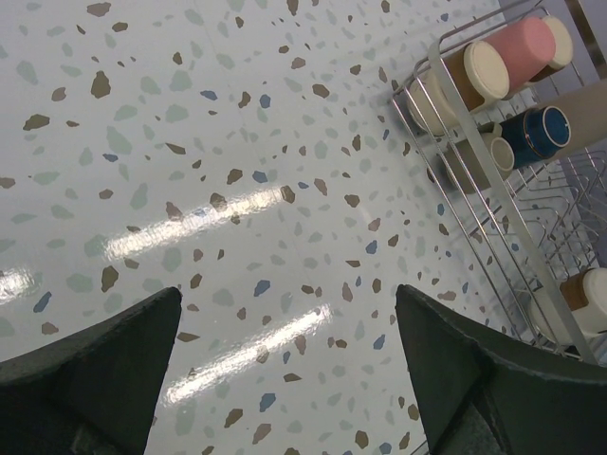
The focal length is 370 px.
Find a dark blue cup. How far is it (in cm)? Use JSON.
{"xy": [536, 133], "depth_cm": 41.8}
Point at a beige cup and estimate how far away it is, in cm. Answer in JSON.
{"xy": [500, 151], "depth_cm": 41.5}
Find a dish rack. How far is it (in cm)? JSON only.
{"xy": [555, 193], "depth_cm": 58.8}
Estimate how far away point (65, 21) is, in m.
0.31
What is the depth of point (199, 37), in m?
0.36
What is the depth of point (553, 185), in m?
0.59
